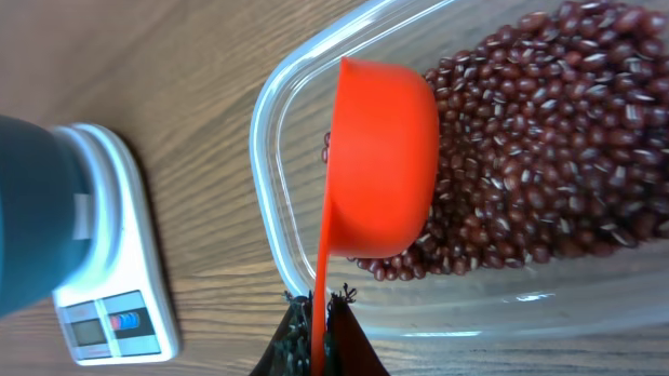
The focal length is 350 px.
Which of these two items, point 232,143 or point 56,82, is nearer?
point 232,143

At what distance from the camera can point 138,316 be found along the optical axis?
0.932ft

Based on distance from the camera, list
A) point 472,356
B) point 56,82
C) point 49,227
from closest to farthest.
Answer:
1. point 472,356
2. point 49,227
3. point 56,82

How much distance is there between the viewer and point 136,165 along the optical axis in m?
0.298

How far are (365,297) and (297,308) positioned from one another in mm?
131

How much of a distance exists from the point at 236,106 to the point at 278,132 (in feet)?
0.388

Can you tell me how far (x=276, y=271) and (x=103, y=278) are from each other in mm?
170

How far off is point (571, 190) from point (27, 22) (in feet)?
1.859

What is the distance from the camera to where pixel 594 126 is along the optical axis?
0.127 m

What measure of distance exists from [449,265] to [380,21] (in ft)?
0.326

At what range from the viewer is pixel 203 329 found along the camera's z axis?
27.5 cm

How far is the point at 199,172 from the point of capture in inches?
10.71

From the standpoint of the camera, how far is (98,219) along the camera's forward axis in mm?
271

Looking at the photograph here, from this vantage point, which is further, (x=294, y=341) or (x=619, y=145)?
(x=619, y=145)

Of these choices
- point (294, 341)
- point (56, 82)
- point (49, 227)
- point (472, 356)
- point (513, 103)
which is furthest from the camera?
point (56, 82)

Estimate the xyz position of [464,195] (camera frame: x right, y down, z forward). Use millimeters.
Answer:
(57, 3, 154)

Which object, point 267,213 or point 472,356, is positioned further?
point 472,356

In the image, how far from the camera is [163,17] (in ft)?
0.942

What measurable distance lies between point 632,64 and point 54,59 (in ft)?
1.628

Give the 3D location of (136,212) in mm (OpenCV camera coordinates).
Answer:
(-162, 20, 282)

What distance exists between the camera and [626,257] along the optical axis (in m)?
0.136

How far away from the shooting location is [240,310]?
256mm

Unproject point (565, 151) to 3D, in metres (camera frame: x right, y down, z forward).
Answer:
(0.087, -0.014, 0.133)
